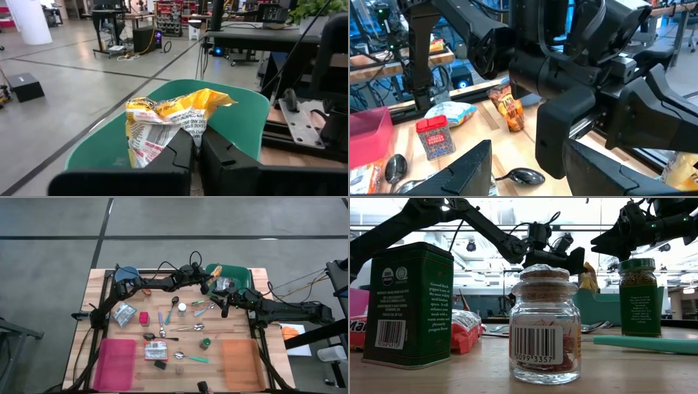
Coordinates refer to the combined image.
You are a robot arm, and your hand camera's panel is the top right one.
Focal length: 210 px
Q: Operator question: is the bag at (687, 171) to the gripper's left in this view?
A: nope
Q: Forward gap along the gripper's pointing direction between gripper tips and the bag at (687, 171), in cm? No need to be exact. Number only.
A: 4
